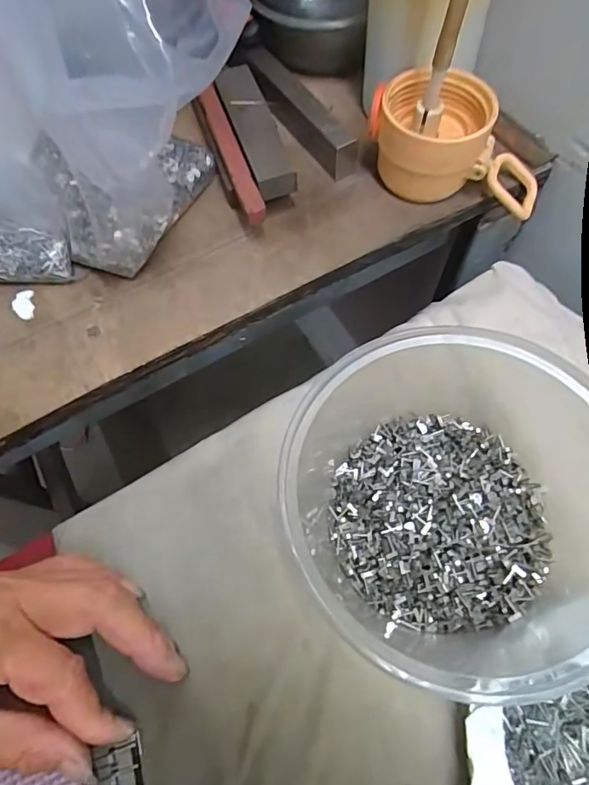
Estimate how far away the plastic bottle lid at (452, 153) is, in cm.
29.3
